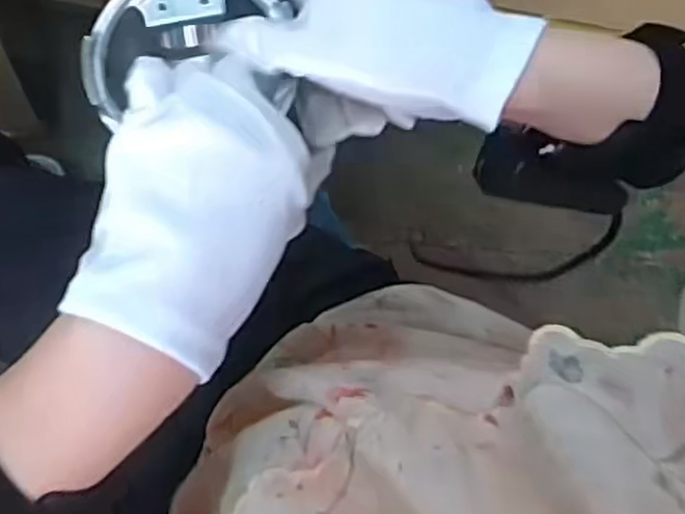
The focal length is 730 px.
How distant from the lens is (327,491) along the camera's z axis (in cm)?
28.3

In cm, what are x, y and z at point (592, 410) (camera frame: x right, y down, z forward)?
(6.9, 4.1, 23.9)

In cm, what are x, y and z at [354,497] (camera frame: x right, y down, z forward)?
(0.0, 8.0, 27.8)

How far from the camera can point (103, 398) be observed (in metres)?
0.276

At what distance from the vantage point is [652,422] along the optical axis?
0.243 metres

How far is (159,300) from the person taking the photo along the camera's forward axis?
268 mm

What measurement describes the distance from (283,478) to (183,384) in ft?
0.165

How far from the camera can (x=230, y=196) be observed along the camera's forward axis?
28.2 centimetres

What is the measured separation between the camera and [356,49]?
0.307 meters

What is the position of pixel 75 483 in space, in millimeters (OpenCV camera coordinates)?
(-98, 80, 270)

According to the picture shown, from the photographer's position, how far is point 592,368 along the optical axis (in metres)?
0.250

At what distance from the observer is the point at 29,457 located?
0.858 feet

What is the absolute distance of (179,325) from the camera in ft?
0.888
